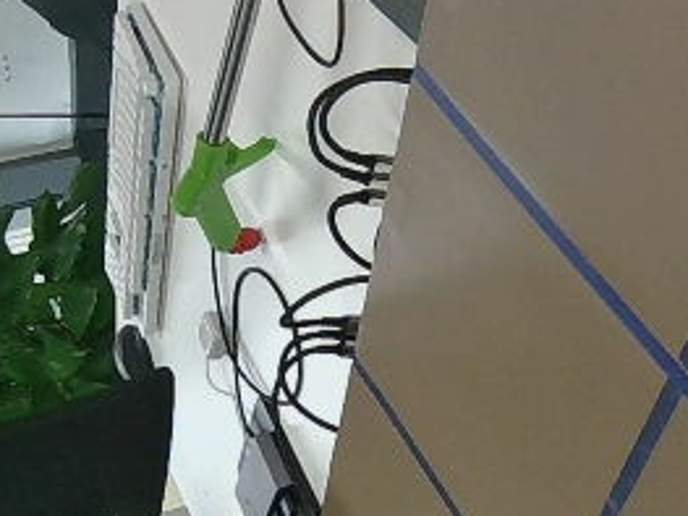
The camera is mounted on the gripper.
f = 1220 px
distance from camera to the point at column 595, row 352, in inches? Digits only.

23.1

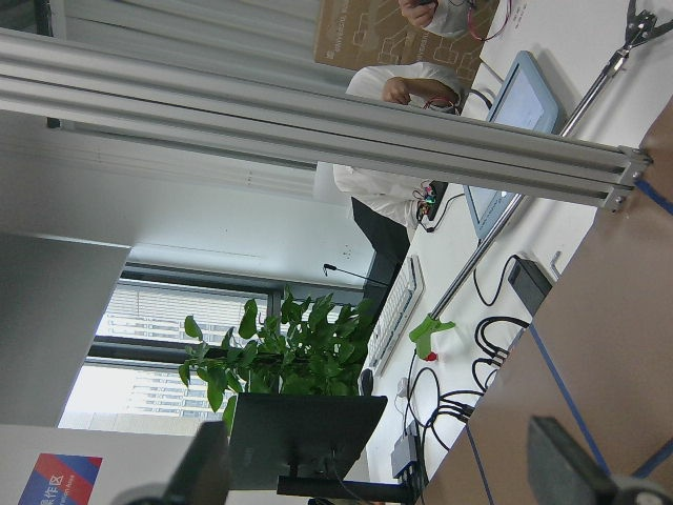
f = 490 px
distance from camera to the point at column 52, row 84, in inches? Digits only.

16.0

